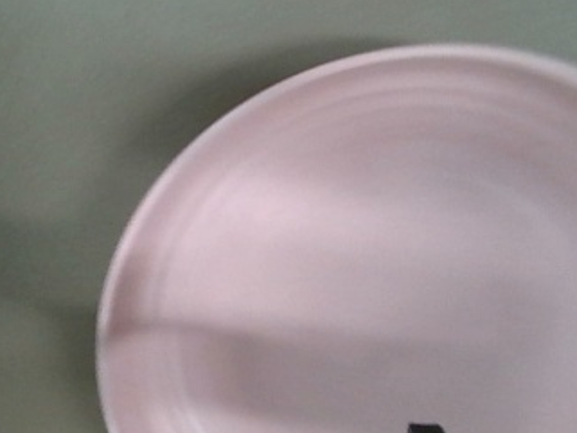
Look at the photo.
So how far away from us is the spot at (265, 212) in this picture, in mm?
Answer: 226mm
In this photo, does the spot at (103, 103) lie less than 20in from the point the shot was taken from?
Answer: Yep
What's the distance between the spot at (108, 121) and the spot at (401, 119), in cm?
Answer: 9.2cm
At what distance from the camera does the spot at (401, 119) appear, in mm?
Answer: 218mm
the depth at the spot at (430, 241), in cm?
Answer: 23.0cm
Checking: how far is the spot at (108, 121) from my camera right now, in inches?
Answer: 8.5in
